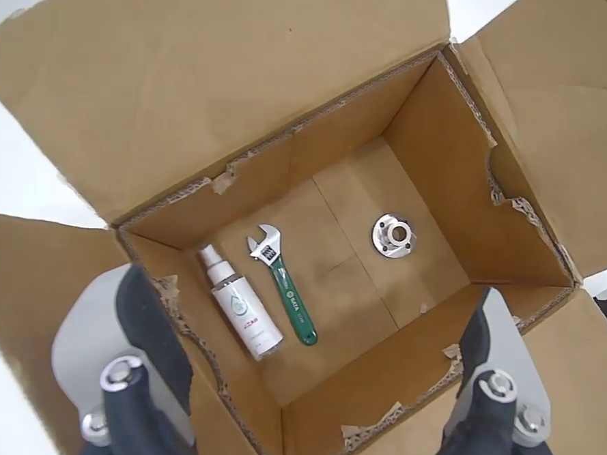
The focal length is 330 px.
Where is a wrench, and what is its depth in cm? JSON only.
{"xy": [283, 295], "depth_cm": 39.0}
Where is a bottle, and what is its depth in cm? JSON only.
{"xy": [240, 312], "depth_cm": 35.6}
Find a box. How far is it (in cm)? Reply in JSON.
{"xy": [439, 136], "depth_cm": 33.2}
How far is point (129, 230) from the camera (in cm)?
23.3
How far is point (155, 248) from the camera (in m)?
0.275
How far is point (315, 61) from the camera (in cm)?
22.6
